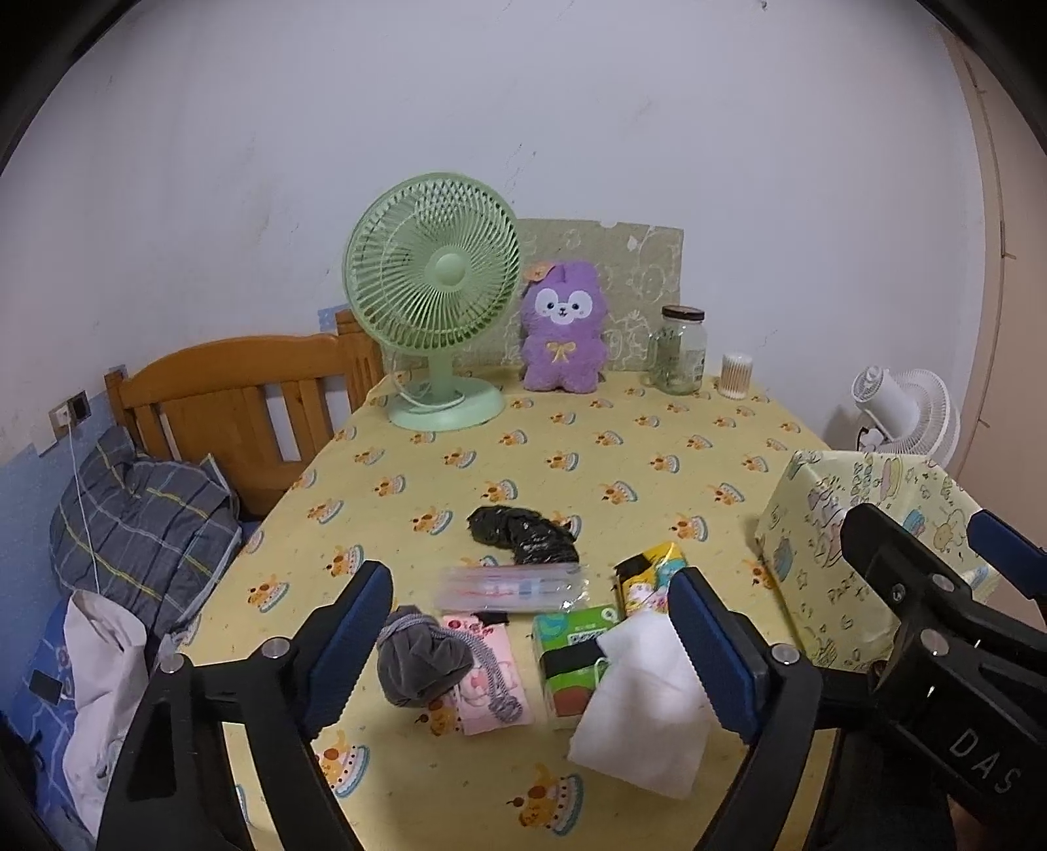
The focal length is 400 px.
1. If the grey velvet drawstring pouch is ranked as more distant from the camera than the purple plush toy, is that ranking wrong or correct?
Wrong.
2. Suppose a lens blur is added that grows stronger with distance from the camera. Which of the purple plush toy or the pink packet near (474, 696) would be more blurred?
The purple plush toy.
